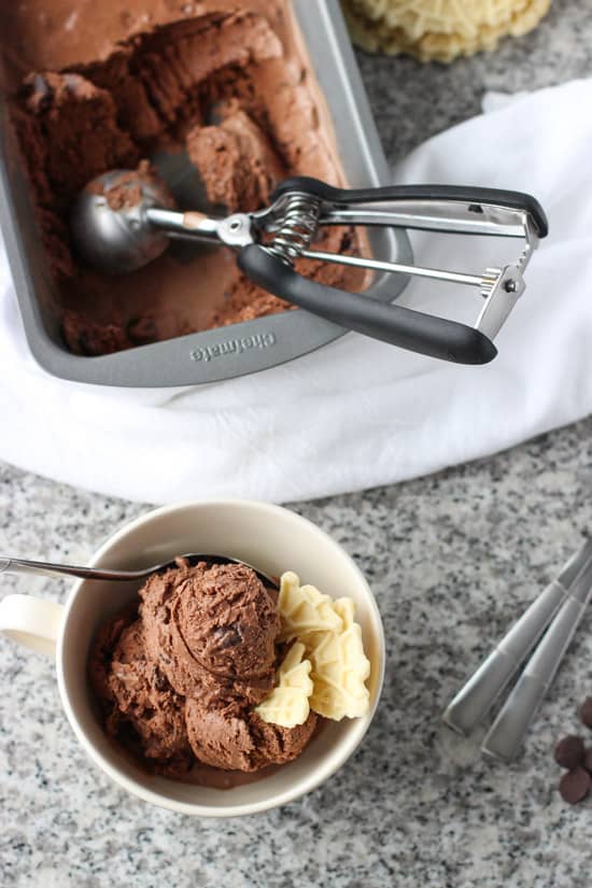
- the black rubber handle on scoop near [418, 195] distance from lens (inches): 26.7
- the point at [257, 259] camera depth (inches): 27.1
- the ice cream scoop near [290, 234] distance from viewpoint (inches): 27.7
- the pizzelle cookie near [326, 648] depth (inches): 25.0
- the point at [282, 657] z distance from camera (inches): 25.1
- the point at [491, 713] observed depth (inches): 28.6
- camera range to the point at [247, 193] (inches): 30.0
